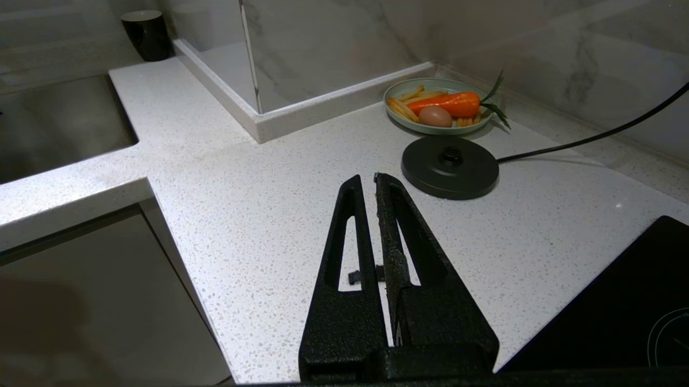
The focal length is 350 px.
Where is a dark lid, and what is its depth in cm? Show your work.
Location: (450, 168)
Opposite edges: (402, 161), (498, 173)
Span in pixels = sqrt((498 - 402)^2 + (173 - 161)^2) = 97 px
Physical span: about 13.9 cm
Depth = focal length * physical span / span in pixels = 350 * 13.9 / 97 = 50.2 cm
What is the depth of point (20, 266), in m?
0.501
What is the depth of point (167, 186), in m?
0.505
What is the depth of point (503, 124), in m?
0.622
